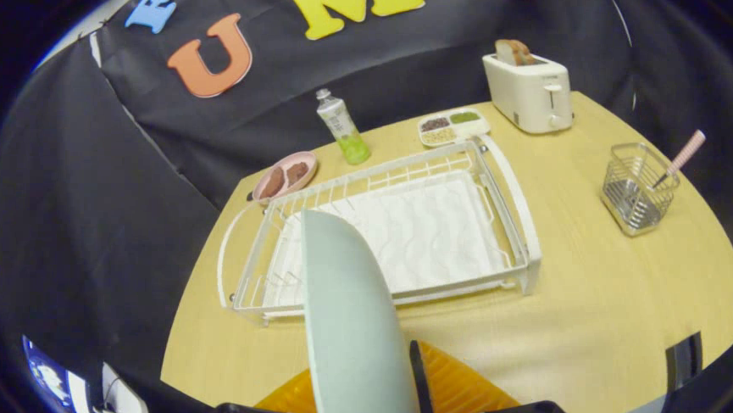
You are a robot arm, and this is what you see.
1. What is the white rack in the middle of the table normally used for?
It is normally used for holding washed dishes while they drain and dry.
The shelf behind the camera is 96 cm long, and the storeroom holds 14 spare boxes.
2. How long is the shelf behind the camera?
96 cm
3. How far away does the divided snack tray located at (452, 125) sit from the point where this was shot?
Around 61.7cm.
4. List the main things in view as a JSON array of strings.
["table", "dish rack", "toaster with bread", "bottle", "pink dish with food", "white divided dish", "wire basket", "pale teal dish in the gripper", "colourful letters", "black curtain"]
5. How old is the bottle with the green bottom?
I can't tell the bottle's age from the photo.
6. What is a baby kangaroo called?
A joey
